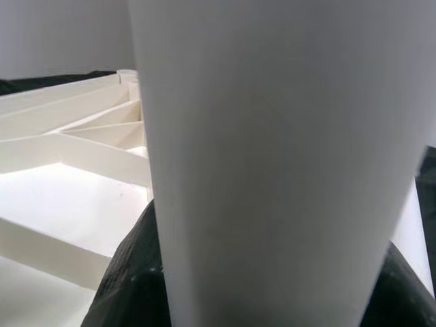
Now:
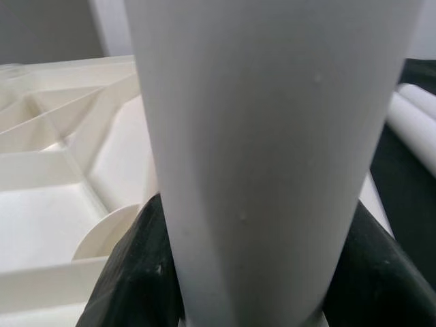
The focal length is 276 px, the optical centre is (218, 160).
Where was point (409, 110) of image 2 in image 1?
out of view
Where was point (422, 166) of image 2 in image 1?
out of view
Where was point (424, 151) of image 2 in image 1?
out of view
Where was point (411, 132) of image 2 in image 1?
out of view
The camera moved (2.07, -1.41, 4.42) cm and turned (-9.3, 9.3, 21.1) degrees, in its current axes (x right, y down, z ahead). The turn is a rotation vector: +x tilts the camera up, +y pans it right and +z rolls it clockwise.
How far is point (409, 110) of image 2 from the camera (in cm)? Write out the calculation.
Match in image 1: out of view, so can't triangulate
Depth by eye ≈ 30.0 cm
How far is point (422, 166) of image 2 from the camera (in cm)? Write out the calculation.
Match in image 1: out of view, so can't triangulate
Depth by eye ≈ 24.2 cm
